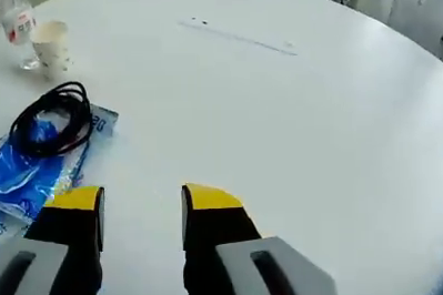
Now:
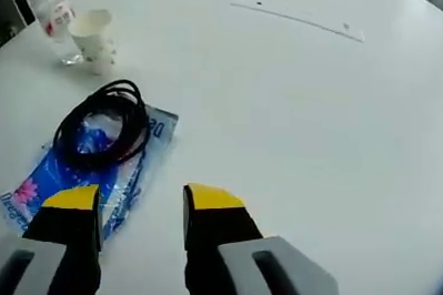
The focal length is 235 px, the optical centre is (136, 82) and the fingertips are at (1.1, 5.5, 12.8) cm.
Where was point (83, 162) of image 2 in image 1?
[35, 150]
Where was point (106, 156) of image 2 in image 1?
[54, 146]
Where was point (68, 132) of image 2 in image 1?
[22, 126]
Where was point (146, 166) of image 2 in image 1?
[88, 156]
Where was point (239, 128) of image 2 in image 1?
[174, 128]
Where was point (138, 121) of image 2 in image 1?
[82, 117]
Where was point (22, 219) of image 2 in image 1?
out of view
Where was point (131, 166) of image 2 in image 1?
[76, 155]
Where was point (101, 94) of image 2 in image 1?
[53, 94]
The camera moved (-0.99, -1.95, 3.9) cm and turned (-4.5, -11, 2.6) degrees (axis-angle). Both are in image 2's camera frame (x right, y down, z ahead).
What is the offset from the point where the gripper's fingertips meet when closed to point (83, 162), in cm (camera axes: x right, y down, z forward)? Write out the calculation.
In image 1: (35, 150)
Lens distortion: too large to triangulate
Depth ≈ 21.4 cm
Right of the camera ≈ -5.1 cm
Down from the camera ≈ 7.8 cm
From the fingertips = (right, down, depth) − fingertips = (-5.1, 7.8, 21.4) − (1.1, 5.5, 12.8) = (-6.2, 2.3, 8.6) cm
Is that point where the fingertips would close? no
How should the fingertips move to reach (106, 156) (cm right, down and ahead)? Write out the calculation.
In image 1: (54, 146)
Lens distortion: small
Corrected for the turn = (54, 146) rotated by (4.5, 11, -2.6) degrees = (105, 127)
Parallax in y = 127 − 156 = -29 px
Pixels from centre = 127 − 82 = 45 px
Depth = (focal length × move down − pixels from centre × move ahead) ÷ parallax = (235 × (-1.95) − 45 × 3.9) ÷ (-29) = (-458.25 − 175.5) ÷ (-29) = -633.75 ÷ (-29) = 21.9 cm
Right of the camera ≈ -2.9 cm
Down from the camera ≈ 7.3 cm
From the fingertips = (right, down, depth) − fingertips = (-2.9, 7.3, 21.9) − (1.1, 5.5, 12.8) = (-4.0, 1.8, 9.1) cm
Is that point where the fingertips would close? no
